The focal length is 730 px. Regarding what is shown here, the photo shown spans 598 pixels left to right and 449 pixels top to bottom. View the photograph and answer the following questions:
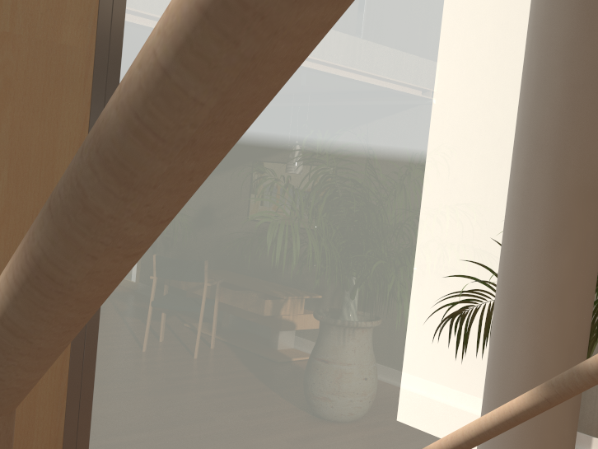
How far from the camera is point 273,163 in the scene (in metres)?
3.14

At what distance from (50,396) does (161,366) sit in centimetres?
44

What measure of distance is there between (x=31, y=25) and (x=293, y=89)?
1.12 m

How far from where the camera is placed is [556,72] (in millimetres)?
1419

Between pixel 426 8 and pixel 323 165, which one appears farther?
pixel 426 8

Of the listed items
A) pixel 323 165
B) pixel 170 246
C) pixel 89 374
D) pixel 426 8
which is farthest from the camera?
pixel 426 8

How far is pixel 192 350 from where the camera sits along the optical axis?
117 inches

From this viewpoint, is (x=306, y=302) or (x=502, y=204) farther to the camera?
(x=502, y=204)

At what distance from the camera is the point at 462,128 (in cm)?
393

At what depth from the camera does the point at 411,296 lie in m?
3.81

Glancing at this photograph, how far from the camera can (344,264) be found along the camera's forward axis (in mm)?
3474

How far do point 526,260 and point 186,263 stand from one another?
1.73 metres

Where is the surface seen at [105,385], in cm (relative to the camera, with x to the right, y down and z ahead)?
(-72, 60, 275)

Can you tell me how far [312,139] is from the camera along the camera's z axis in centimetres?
327

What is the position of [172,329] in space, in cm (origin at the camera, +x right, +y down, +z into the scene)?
(-50, 41, 291)

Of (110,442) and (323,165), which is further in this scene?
(323,165)

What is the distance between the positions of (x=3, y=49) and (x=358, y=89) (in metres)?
1.59

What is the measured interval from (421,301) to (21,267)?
3684 millimetres

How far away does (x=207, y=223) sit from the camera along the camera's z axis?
2961mm

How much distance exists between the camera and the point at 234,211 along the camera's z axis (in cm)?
304

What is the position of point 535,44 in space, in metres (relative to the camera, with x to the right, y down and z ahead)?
(0.48, -0.37, 1.46)

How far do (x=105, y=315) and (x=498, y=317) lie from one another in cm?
167

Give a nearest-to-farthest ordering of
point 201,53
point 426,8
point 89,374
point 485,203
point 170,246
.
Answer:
point 201,53
point 89,374
point 170,246
point 426,8
point 485,203
